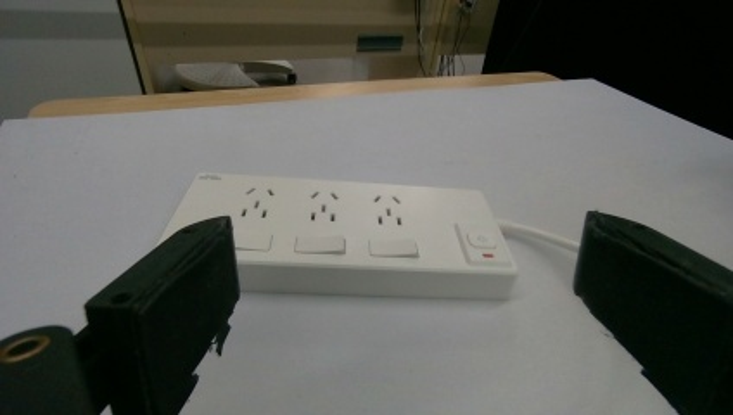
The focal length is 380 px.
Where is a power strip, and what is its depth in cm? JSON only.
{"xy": [346, 237], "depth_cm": 23.4}
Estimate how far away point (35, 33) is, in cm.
105.4
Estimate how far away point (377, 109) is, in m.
0.451
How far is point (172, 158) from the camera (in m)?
0.324
